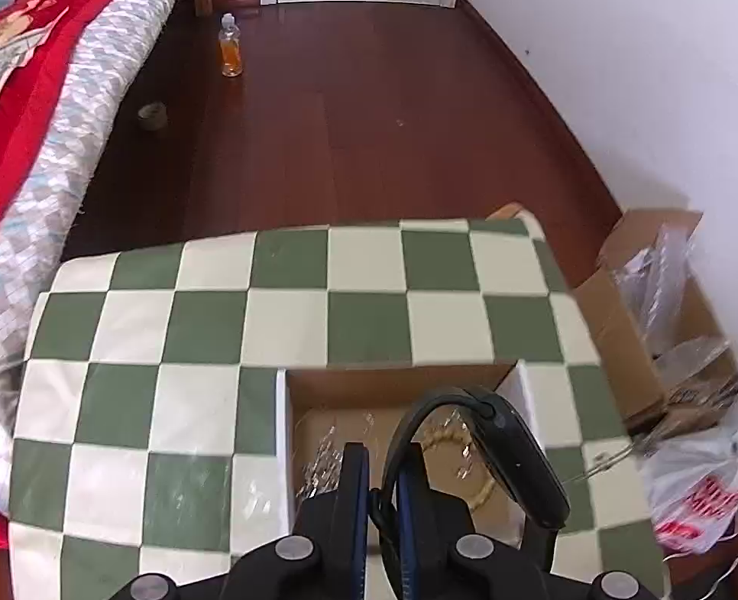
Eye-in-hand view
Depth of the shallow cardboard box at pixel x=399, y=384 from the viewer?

13.9 in

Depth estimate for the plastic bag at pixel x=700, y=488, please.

23.9 in

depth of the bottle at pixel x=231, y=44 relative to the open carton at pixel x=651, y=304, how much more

20.1 in

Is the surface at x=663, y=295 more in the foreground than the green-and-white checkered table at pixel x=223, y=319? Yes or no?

no

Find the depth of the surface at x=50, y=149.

21.2 in

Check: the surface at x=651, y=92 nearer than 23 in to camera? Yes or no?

no

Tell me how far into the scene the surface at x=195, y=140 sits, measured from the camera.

49.0 in

